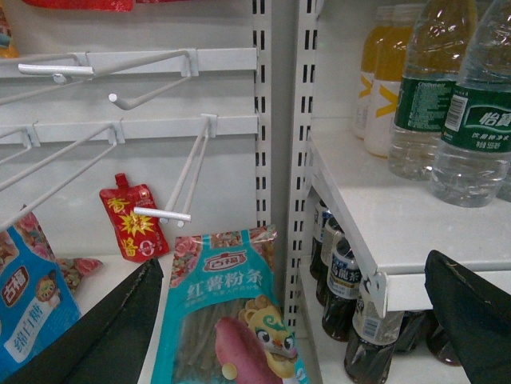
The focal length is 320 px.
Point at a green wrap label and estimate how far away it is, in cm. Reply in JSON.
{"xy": [477, 122], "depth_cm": 28.6}
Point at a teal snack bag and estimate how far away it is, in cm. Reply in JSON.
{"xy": [226, 334], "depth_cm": 42.2}
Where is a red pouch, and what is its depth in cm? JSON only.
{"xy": [140, 239], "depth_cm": 59.6}
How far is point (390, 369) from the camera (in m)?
0.482
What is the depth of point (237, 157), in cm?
56.8
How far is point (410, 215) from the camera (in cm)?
32.1
